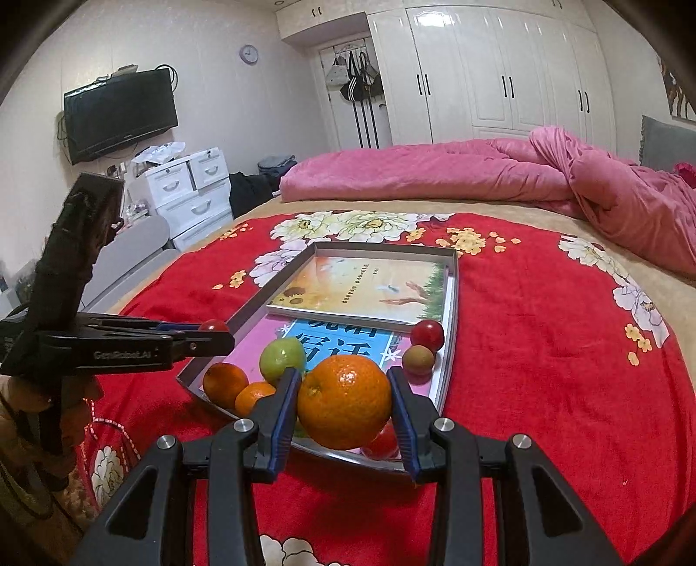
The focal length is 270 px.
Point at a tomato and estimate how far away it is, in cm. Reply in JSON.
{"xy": [429, 333], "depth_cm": 22.7}
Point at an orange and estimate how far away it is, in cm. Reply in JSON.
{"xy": [344, 399], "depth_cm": 9.3}
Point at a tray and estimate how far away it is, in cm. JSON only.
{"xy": [255, 325], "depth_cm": 31.4}
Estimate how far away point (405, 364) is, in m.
0.22
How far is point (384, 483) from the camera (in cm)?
15.0
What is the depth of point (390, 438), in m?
0.15
